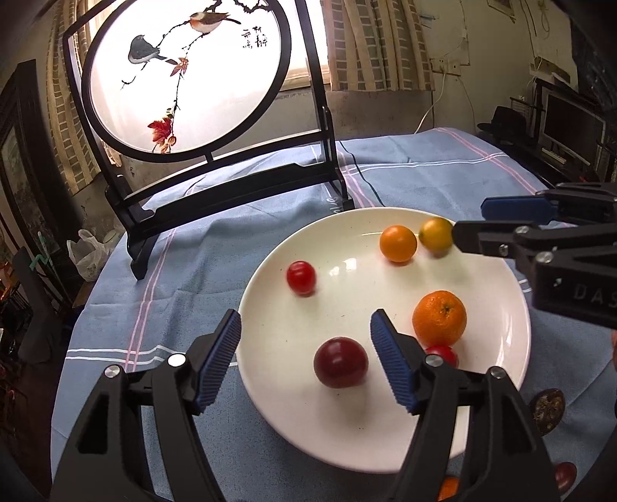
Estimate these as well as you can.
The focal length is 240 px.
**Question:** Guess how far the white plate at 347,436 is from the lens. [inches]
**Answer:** 4.8in

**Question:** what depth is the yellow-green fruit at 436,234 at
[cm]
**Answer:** 21.1cm

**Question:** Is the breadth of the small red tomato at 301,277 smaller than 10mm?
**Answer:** no

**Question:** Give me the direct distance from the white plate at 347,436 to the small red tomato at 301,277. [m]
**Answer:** 0.137m

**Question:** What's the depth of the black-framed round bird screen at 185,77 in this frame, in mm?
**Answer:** 213mm

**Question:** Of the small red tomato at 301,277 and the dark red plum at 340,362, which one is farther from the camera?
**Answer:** the small red tomato

